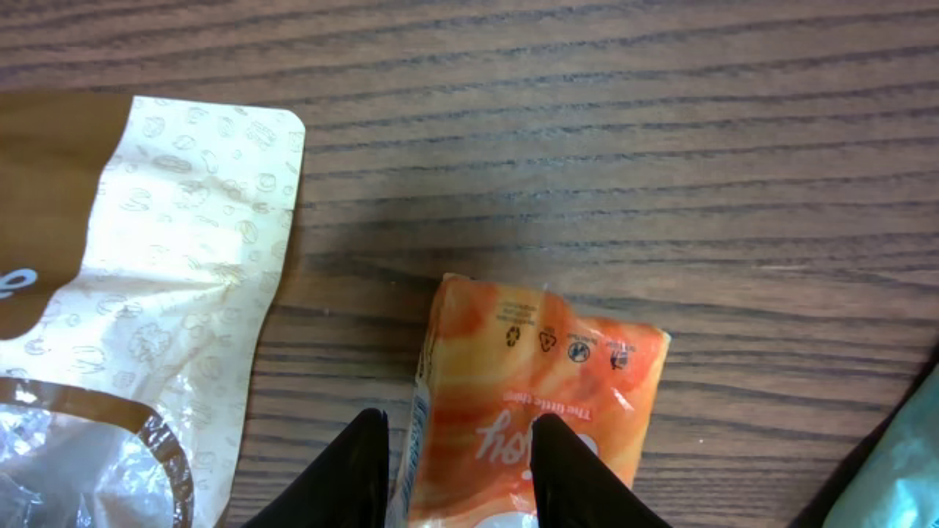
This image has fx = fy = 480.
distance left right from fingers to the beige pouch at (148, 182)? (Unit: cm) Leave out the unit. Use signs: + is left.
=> 7.6
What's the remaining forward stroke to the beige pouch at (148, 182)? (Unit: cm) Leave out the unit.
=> 3.8
